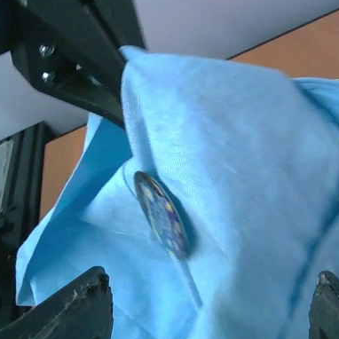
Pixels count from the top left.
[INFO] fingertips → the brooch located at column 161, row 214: 2.4 inches
